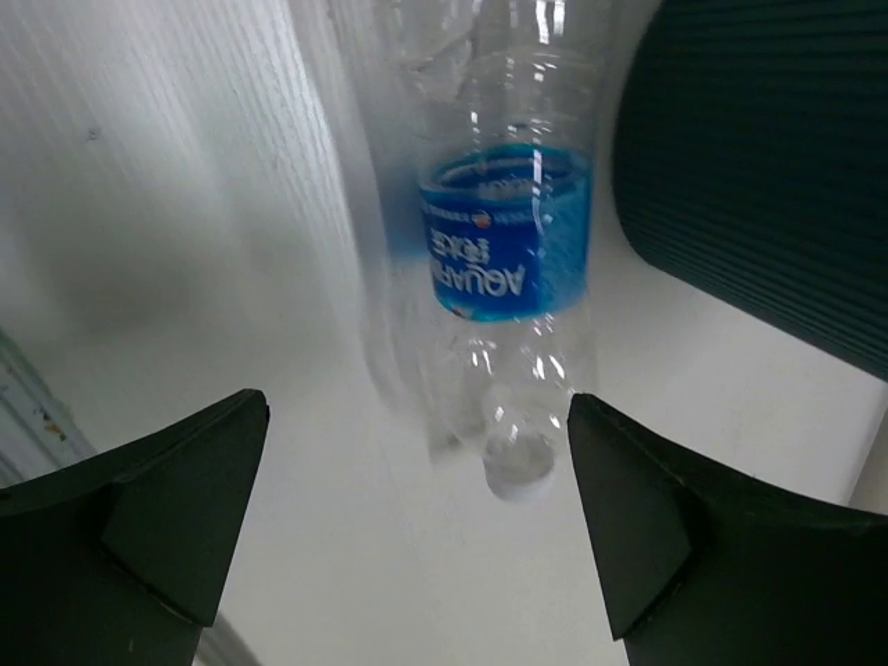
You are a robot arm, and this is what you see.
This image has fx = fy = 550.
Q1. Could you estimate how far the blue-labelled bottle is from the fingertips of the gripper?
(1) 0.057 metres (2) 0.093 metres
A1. (2) 0.093 metres

